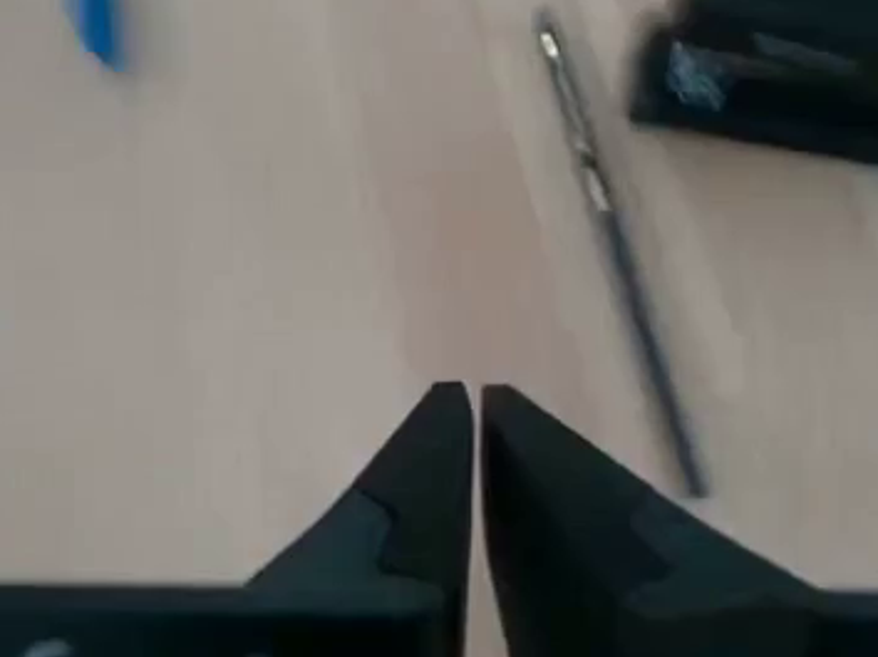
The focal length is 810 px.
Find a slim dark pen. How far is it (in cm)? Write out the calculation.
Pixel: (576, 122)
Opposite edges: (538, 11), (701, 498)
Apparent size = sqrt((701 - 538)**2 + (498 - 11)**2) = 514 px
True size ~ 16.5 cm
Depth = focal length * true size / apparent size = 810 * 16.5 / 514 = 26.0 cm
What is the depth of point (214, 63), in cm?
28.3
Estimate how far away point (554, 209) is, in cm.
24.9
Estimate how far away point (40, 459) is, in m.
0.243
